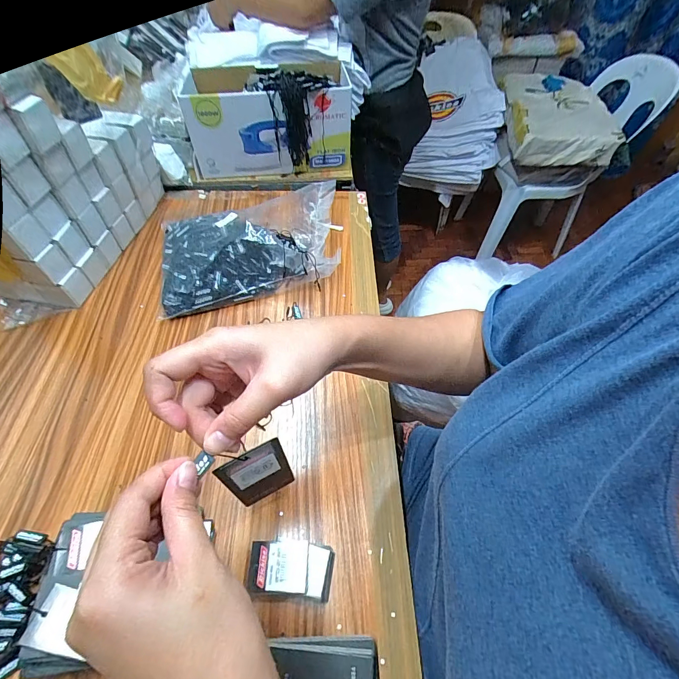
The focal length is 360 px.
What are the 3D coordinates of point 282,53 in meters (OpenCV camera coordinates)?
(-0.116, -0.578, 0.734)

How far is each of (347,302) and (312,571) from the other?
327 mm

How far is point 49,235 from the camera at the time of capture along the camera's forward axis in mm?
447

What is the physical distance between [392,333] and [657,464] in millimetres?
172

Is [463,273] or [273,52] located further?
[463,273]

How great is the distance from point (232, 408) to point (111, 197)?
0.476 meters

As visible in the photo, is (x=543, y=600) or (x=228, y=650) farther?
(x=543, y=600)

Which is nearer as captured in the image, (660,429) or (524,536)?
(660,429)

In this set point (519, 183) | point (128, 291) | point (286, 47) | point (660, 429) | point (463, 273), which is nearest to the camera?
point (660, 429)

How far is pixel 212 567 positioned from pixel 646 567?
182 millimetres

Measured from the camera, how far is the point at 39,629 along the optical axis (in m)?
0.265

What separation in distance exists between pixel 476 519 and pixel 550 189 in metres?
1.744

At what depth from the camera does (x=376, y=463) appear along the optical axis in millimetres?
389

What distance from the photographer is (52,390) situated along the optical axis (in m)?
0.429

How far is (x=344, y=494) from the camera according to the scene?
0.367 meters

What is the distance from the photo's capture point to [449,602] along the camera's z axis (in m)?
0.215

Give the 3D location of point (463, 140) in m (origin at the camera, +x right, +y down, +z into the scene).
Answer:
(0.540, -0.867, 1.581)

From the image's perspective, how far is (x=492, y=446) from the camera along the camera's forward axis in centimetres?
22.1

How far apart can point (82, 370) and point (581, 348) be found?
0.513 meters

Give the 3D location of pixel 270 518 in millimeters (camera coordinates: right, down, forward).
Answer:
(-68, 175, 354)

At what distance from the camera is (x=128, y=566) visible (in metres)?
0.151

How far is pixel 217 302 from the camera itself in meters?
0.497

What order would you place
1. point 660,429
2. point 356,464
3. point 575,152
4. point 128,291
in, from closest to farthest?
point 660,429, point 356,464, point 128,291, point 575,152
